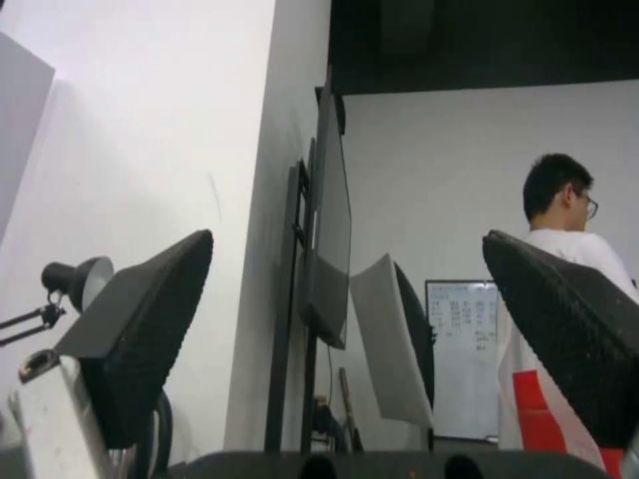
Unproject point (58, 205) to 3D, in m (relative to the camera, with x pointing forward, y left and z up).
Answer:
(1.088, 0.910, 0.088)

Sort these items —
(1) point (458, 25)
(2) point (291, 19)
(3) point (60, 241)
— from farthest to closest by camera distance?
(1) point (458, 25) > (2) point (291, 19) > (3) point (60, 241)

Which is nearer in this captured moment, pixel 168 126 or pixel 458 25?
pixel 168 126

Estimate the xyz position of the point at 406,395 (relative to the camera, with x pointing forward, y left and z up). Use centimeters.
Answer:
(169.9, -44.3, -61.9)

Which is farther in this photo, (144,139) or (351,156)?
(351,156)

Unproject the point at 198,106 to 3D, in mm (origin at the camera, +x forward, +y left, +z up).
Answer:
(1095, 427, 342)

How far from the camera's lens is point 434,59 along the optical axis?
3.476 m

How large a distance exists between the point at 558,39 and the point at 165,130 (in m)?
3.894

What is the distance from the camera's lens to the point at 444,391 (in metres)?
2.420

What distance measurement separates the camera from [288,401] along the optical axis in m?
1.192

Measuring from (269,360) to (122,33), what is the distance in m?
1.101

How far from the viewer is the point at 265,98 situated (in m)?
1.077

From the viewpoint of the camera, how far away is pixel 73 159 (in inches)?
44.28

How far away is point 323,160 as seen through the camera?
0.918m

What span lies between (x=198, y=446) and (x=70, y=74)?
3.833 feet

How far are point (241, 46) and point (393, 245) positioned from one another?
239.1cm

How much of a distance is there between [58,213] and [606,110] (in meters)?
4.445

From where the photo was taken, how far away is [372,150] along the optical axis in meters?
3.516

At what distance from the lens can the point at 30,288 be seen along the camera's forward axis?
102.6 cm

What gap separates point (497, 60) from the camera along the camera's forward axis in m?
3.390

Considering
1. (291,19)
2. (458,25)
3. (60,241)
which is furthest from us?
(458,25)

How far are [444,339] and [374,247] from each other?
101.9cm

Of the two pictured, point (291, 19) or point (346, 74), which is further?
point (346, 74)
